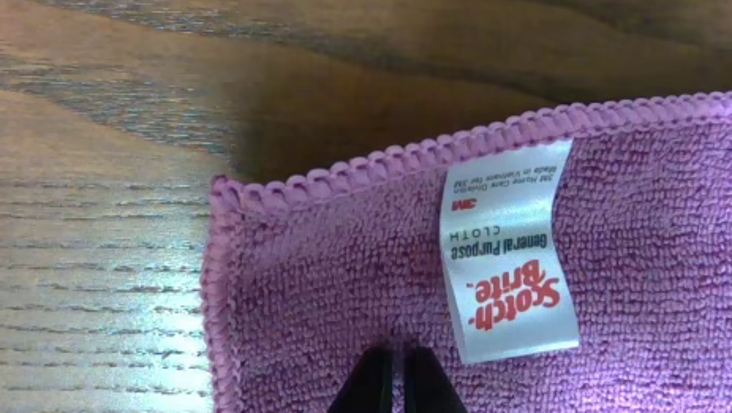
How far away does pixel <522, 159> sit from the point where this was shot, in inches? 3.3 inches
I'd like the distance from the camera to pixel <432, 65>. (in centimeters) 8.6 centimeters
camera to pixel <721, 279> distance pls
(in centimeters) 9.1 centimeters
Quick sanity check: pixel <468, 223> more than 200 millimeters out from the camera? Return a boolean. False
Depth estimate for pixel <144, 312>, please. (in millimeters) 95 millimeters
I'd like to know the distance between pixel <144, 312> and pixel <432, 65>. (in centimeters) 6.8 centimeters
